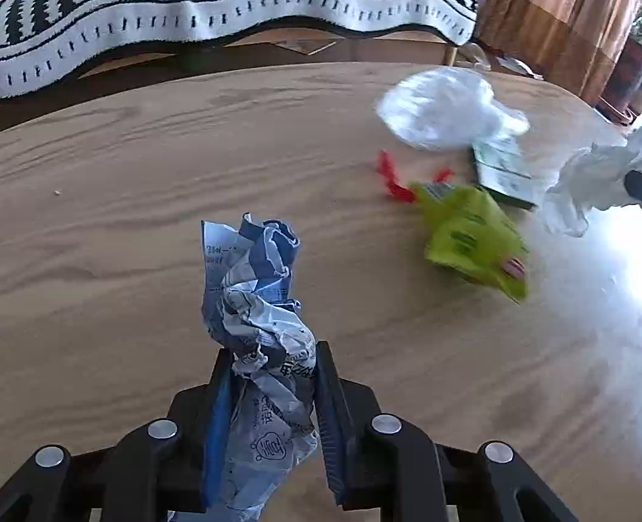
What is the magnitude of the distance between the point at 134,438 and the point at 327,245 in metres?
0.169

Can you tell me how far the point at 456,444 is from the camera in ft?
0.545

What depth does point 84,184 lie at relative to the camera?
0.738ft

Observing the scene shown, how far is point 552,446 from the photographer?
0.170 meters

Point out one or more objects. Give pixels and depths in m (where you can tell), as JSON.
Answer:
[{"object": "wooden table", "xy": [25, 266], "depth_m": 0.180}, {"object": "clear plastic bag", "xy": [444, 107]}, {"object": "crumpled blue-and-white wrapper", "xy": [253, 320], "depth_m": 0.105}, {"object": "small green-and-white box", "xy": [505, 168], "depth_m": 0.287}]

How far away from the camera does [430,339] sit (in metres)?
0.199

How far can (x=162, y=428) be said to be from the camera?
0.074 metres

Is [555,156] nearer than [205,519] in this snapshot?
No

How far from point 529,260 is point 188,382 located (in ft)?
0.796

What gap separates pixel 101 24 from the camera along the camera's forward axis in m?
0.553

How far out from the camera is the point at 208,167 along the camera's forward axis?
0.250 metres

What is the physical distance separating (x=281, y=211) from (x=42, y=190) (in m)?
0.181

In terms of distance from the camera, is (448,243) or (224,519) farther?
(448,243)

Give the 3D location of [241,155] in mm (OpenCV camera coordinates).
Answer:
(-57, -78, 262)

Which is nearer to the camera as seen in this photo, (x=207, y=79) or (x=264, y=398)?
(x=264, y=398)

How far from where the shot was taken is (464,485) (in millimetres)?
66

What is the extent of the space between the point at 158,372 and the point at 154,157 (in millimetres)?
163

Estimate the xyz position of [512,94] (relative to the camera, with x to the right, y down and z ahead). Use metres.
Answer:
(0.269, -0.223, 0.428)
